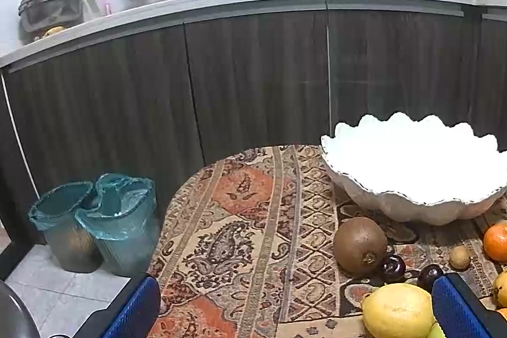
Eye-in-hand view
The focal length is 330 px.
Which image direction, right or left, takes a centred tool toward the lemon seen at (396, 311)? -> Right
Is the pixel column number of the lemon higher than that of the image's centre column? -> Yes
